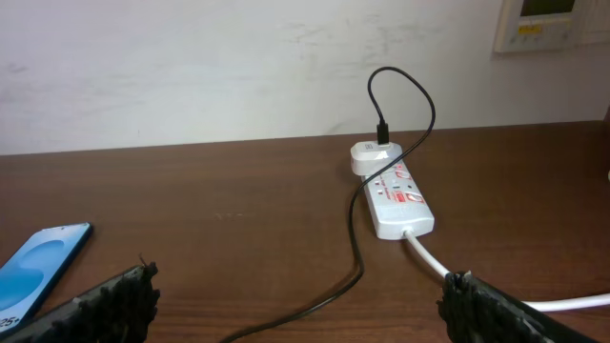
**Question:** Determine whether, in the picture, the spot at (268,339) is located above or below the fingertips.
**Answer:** Below.

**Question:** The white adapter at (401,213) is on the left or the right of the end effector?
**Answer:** Right.

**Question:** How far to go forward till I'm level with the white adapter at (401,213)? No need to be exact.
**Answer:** 23 centimeters.

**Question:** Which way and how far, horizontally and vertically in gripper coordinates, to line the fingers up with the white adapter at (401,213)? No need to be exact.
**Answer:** Right 11 centimeters, down 12 centimeters.

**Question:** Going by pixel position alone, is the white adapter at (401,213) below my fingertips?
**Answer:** No.

